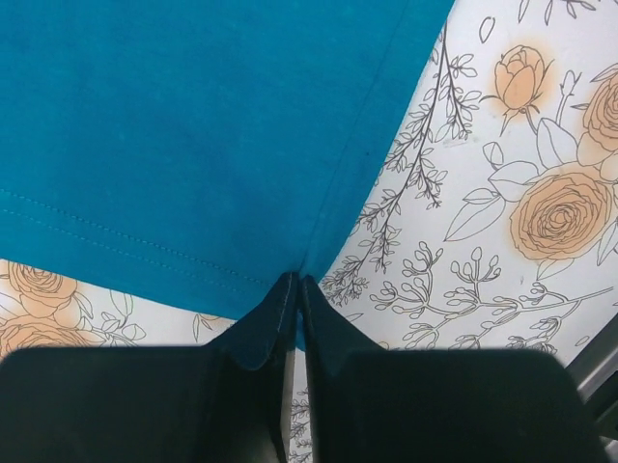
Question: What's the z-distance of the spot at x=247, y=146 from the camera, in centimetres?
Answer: 12.8 cm

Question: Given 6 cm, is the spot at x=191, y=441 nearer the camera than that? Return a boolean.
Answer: True

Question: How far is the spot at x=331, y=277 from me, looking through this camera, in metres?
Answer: 0.152 m

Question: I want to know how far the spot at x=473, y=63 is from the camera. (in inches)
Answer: 4.7 in

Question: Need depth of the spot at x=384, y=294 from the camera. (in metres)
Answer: 0.157 m

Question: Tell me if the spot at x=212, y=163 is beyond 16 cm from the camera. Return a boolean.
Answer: False

